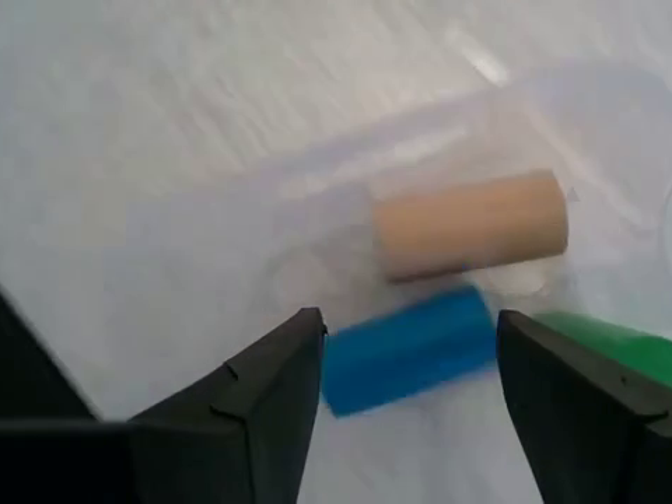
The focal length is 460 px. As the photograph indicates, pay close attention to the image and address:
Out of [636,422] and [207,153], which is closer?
[636,422]

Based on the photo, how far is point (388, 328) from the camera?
14.7cm

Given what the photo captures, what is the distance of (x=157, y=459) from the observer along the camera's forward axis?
40mm

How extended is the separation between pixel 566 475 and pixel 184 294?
15.9cm

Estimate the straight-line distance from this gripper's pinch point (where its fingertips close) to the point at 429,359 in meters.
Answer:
0.04

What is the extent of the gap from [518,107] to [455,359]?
0.10m

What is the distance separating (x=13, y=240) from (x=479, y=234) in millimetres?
200

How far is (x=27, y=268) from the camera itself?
209mm

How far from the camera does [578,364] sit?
0.07 meters

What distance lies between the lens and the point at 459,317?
0.14 m

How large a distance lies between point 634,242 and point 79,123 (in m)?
0.23

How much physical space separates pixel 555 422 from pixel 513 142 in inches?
4.67

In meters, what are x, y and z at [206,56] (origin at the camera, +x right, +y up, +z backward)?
(-0.054, 0.083, -0.195)

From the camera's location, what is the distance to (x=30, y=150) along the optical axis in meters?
0.21

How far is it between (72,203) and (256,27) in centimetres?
11.0

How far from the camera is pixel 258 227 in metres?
0.19

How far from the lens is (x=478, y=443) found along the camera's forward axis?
171 millimetres

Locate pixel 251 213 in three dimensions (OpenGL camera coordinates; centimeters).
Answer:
(-3.4, 1.6, -19.0)

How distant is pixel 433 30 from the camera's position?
177mm

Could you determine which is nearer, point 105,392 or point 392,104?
point 392,104

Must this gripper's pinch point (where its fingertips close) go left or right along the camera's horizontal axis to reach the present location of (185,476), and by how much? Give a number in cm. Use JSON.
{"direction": "left", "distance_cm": 3.4}

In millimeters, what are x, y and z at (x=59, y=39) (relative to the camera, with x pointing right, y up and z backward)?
(-122, 94, -208)

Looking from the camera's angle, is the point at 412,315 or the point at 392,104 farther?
the point at 392,104

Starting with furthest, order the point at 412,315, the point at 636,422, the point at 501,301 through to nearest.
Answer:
the point at 501,301 > the point at 412,315 > the point at 636,422

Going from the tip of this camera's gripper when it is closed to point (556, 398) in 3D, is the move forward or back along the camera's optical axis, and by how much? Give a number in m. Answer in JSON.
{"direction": "back", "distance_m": 0.028}

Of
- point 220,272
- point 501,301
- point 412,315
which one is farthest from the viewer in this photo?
point 220,272

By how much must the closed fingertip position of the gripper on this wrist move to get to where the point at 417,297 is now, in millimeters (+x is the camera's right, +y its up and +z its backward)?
(13, 0, -68)
